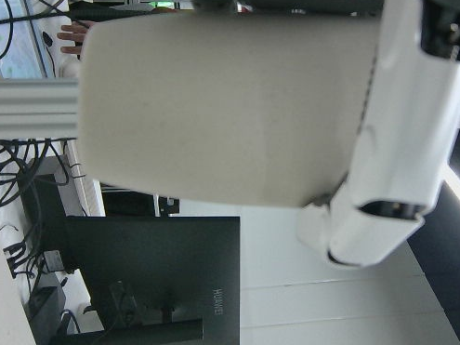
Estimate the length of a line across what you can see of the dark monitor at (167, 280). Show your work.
Real size ≈ 31.1 cm
Edges: (85, 280), (239, 280)
Size in pixels = 239 − 85 = 154 px
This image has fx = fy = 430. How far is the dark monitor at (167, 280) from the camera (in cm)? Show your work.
Depth = focal length × real size ÷ size in pixels = 430 × 31.1 ÷ 154 = 86.8 cm
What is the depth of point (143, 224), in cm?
77.4
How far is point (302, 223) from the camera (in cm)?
10.7
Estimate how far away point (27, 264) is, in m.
0.801
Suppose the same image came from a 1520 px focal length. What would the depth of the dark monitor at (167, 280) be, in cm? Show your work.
Depth = focal length × real size ÷ size in pixels = 1520 × 31.1 ÷ 154 = 307.0 cm
